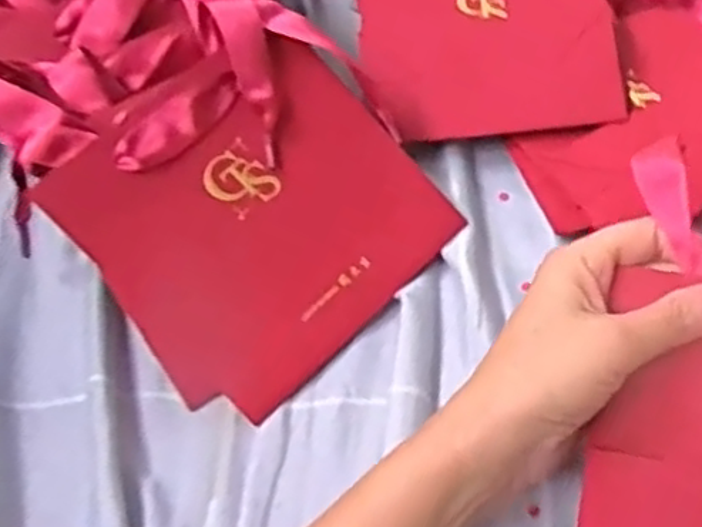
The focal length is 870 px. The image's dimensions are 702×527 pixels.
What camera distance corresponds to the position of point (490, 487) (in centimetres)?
30.8

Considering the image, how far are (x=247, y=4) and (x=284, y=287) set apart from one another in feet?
0.435

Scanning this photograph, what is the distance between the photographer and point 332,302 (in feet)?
1.374

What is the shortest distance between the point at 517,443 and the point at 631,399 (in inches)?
2.04

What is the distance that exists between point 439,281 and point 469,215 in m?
0.038

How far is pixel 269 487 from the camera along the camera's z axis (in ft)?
1.257

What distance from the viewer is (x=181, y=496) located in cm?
39.0

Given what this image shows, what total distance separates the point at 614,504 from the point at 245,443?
0.543ft

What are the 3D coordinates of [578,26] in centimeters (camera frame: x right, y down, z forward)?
(12.8, -13.2, 46.8)

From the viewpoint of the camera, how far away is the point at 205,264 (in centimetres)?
41.8

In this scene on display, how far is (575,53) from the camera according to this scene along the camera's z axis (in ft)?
1.507

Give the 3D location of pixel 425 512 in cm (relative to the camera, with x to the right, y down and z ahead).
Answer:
(2.8, 8.7, 30.4)

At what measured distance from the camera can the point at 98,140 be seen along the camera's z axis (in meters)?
0.410

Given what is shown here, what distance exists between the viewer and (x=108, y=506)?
382 mm

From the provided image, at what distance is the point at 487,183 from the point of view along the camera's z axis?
1.522 feet

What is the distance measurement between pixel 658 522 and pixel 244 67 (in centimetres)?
26.8

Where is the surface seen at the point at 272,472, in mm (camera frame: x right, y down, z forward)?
(-30, 90, 388)

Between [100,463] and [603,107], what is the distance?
29.3 centimetres
